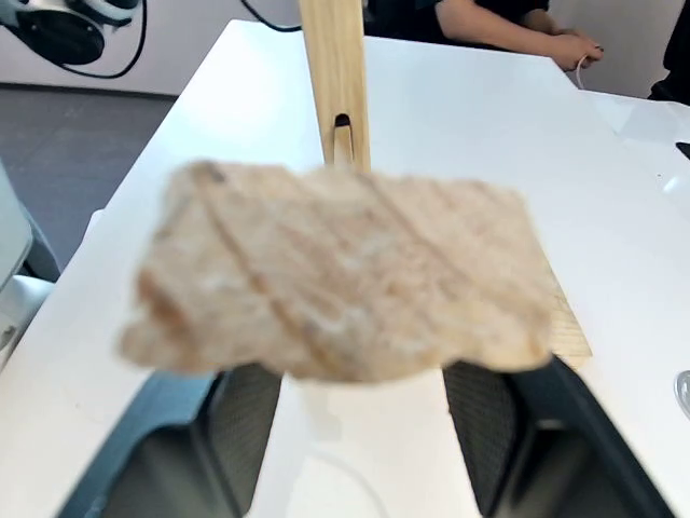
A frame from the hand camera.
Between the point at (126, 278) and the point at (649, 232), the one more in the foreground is the point at (126, 278).
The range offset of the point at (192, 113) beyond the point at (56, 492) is 0.256m.
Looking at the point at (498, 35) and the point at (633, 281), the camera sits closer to the point at (633, 281).
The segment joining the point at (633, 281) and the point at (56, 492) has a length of 0.517m.
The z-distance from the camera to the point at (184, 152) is 0.396m.
